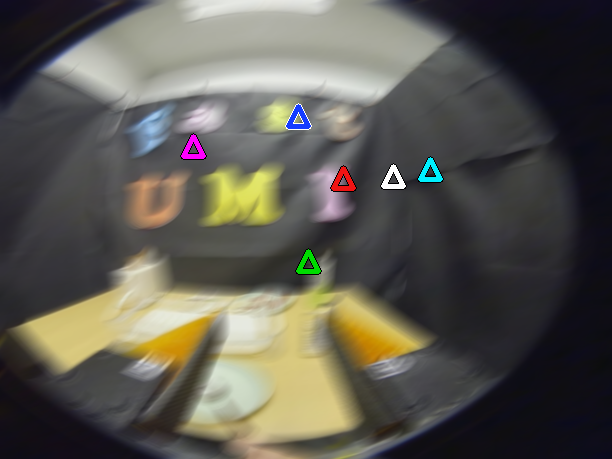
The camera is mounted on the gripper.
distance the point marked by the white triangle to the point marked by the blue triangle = 70.2 centimeters.
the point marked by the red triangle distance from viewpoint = 107.9 centimeters.
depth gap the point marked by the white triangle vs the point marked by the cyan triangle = 28.1 centimeters.
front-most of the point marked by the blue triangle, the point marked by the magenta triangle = The point marked by the magenta triangle.
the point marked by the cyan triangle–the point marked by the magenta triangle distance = 124.5 centimeters.
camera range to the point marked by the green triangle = 102.2 centimeters.
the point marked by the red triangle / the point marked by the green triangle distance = 54.3 centimeters.
